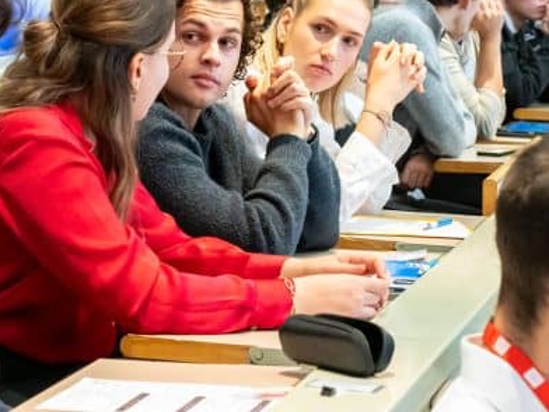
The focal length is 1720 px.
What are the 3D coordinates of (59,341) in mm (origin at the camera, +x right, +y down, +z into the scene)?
(-344, 217, 2758)

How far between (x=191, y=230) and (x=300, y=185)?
9.3 inches

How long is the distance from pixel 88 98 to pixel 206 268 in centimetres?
43

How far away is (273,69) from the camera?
3536mm

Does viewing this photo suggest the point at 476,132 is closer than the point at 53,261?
No

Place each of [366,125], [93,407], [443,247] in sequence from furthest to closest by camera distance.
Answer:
[366,125], [443,247], [93,407]

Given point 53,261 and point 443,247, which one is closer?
point 53,261

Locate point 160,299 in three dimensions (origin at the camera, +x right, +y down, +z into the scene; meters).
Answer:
(-0.17, 0.14, 2.61)

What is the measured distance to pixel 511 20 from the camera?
6.84 meters

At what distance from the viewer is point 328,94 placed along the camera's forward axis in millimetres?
4274

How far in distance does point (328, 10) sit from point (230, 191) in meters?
0.79

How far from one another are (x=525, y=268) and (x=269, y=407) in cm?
35

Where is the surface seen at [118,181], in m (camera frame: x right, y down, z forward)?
(-0.25, -0.04, 2.71)

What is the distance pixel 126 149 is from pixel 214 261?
0.36 m

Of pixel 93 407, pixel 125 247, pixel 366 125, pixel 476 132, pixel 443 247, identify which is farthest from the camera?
pixel 476 132

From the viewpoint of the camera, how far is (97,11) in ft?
8.96

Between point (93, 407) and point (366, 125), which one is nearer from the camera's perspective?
point (93, 407)

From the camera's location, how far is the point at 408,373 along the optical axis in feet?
7.32

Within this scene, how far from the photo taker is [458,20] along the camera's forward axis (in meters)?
5.70

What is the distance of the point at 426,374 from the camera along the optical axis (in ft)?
7.45

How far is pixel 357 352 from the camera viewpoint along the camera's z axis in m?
2.16

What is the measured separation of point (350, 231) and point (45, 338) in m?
1.08

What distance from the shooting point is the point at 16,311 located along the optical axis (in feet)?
9.01
